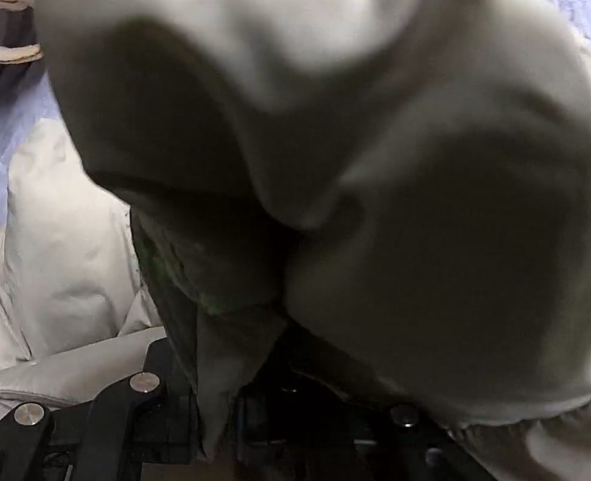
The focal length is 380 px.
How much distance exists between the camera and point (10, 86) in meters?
0.342

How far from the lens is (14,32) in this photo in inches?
10.24

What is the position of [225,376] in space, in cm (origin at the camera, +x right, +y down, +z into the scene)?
(-1.3, 2.7, 7.0)

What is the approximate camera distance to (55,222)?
13.9cm

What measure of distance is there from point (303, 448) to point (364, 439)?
0.013 m

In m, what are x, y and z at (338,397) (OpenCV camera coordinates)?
(0.011, 0.035, 0.079)

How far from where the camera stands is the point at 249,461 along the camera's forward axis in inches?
2.80

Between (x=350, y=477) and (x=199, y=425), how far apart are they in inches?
1.41

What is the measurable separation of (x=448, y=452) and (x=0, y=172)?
43.9 cm

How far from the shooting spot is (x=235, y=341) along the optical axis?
0.220ft

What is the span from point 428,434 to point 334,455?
0.019m

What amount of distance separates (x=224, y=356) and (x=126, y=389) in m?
0.026

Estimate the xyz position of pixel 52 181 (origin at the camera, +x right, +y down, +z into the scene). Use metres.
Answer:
(-0.106, -0.025, 0.138)

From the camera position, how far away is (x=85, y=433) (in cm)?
5.6

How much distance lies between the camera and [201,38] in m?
0.033

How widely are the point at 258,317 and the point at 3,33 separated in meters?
0.407

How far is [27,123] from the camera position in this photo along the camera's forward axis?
0.980 ft

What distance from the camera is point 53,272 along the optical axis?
14.4 centimetres
